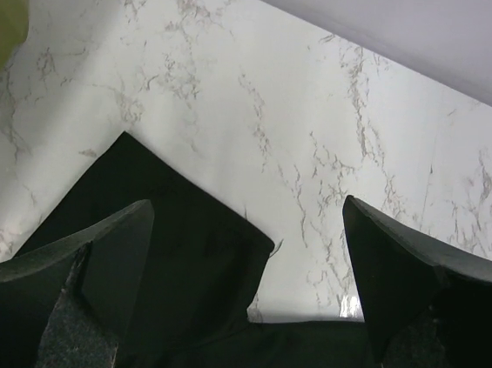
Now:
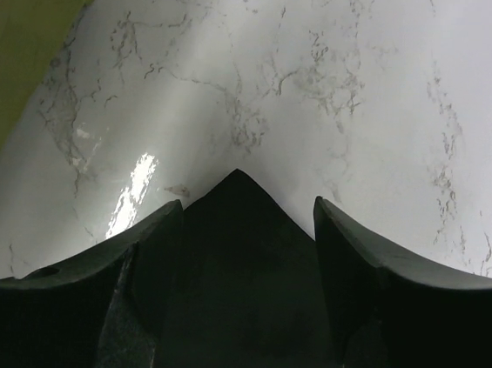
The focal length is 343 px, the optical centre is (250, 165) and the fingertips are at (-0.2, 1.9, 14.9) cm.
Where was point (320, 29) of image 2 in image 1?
[169, 51]
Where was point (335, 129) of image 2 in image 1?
[186, 107]
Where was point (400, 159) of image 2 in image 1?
[230, 122]
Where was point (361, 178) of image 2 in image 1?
[208, 135]
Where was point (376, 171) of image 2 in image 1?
[216, 130]
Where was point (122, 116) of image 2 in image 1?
[47, 109]
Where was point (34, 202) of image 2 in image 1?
out of view
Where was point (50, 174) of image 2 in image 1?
out of view
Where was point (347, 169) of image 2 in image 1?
[198, 130]
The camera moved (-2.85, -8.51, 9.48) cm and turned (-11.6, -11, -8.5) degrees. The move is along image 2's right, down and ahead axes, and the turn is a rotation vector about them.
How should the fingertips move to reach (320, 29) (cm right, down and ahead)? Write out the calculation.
Same point in image 1: (169, 51)
Lens distortion: small
Without the rotation = (169, 51) rotated by (11.6, 11, 8.5) degrees = (256, -36)
Parallax in y = -36 - 29 = -65 px
Pixels from centre = -36 - 165 = -201 px
Depth = (focal length * move down - pixels from centre * move ahead) / parallax = (343 * (-8.51) - (-201) * 9.48) / (-65) = (-2918.93 - (-1905.48)) / (-65) = -1013.45 / (-65) = 15.6 cm
Right of the camera = (x - centre x) * depth / focal length = (320 - 250) * 15.6 / 343 = 3.2 cm
Down from the camera = (y - centre y) * depth / focal length = (29 - 165) * 15.6 / 343 = -6.2 cm
From the fingertips = (right, down, depth) - fingertips = (3.2, -6.2, 15.6) - (-0.2, 1.9, 14.9) = (3.4, -8.1, 0.7) cm
Is that point where the fingertips would close? no
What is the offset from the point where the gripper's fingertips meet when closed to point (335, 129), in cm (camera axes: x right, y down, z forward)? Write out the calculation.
Same point in image 1: (186, 107)
Lens distortion: small
Without the rotation = (186, 107) rotated by (11.6, 11, 8.5) degrees = (266, 29)
Parallax in y = 29 - 129 = -100 px
Pixels from centre = 29 - 165 = -136 px
Depth = (focal length * move down - pixels from centre * move ahead) / parallax = (343 * (-8.51) - (-136) * 9.48) / (-100) = (-2918.93 - (-1289.28)) / (-100) = -1629.65 / (-100) = 16.3 cm
Right of the camera = (x - centre x) * depth / focal length = (335 - 250) * 16.3 / 343 = 4.0 cm
Down from the camera = (y - centre y) * depth / focal length = (129 - 165) * 16.3 / 343 = -1.7 cm
From the fingertips = (right, down, depth) - fingertips = (4.0, -1.7, 16.3) - (-0.2, 1.9, 14.9) = (4.2, -3.6, 1.4) cm
Is that point where the fingertips would close? no
